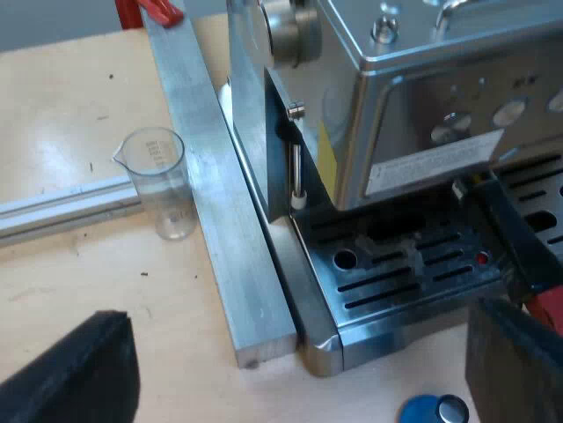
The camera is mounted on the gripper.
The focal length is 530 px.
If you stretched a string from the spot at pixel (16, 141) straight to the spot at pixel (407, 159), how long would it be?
It's about 0.481 m.

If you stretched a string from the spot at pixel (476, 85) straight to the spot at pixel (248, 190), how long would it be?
It's about 0.295 m.

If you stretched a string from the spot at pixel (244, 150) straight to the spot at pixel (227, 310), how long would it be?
It's about 0.164 m.

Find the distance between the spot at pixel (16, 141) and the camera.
Roughly 0.577 m.

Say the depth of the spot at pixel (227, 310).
It's about 0.430 m away.

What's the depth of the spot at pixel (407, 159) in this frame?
Close to 0.250 m.

